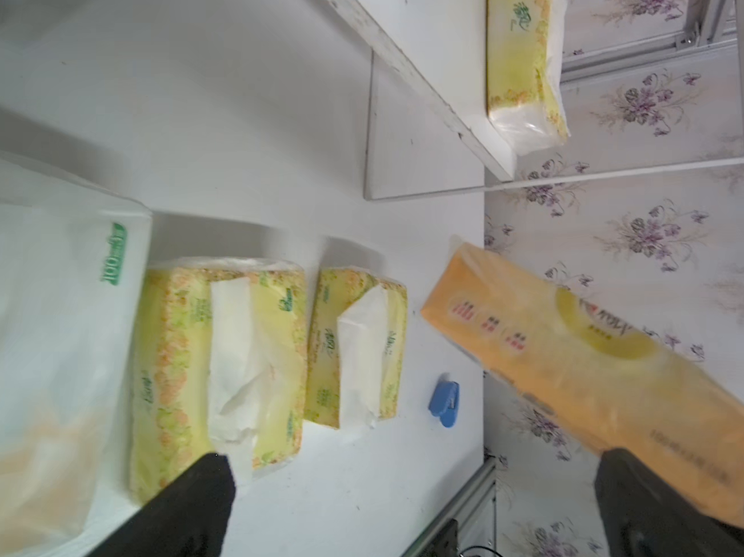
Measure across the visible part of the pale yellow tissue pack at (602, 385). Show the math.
Physical size ~ 4.3 cm
Edges: (573, 435), (637, 328)
Size in pixels = sqrt((637 - 573)**2 + (435 - 328)**2) = 125 px
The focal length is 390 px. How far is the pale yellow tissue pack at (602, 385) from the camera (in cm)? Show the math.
Depth = focal length * physical size / size in pixels = 390 * 4.3 / 125 = 13.4 cm
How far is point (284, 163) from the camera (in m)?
0.324
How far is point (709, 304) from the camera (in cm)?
65.9
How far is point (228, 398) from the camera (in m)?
0.220
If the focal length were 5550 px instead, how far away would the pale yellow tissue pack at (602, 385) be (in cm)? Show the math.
Depth = focal length * physical size / size in pixels = 5550 * 4.3 / 125 = 190.9 cm
